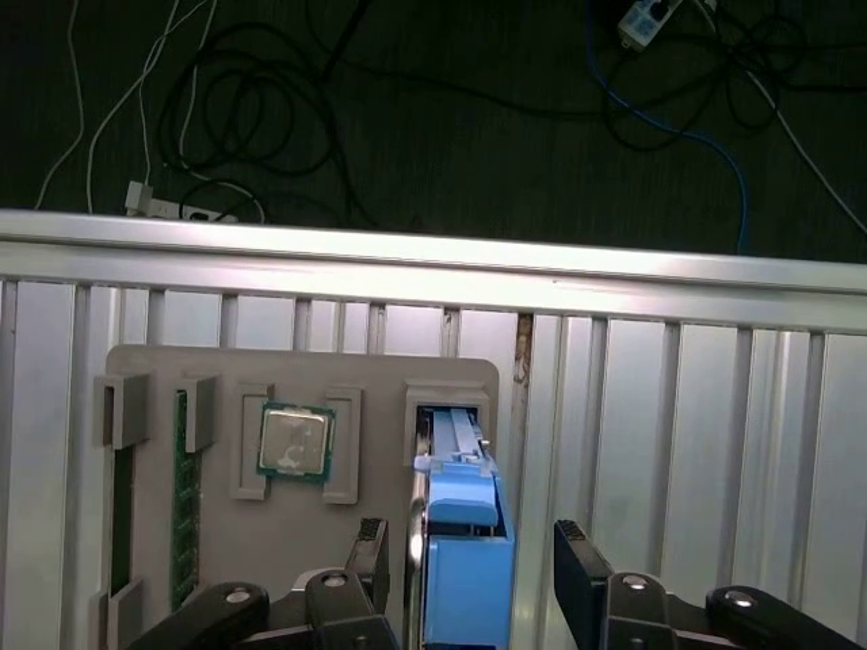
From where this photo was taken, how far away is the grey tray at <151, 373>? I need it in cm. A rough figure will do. 28 cm.
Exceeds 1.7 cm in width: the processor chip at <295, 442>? Yep.
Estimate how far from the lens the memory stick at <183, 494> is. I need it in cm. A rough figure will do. 26 cm.
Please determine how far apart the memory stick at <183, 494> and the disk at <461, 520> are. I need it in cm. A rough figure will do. 19 cm.
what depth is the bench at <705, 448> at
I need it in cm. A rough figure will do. 29 cm.
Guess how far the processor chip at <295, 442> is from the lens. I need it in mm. 271 mm.
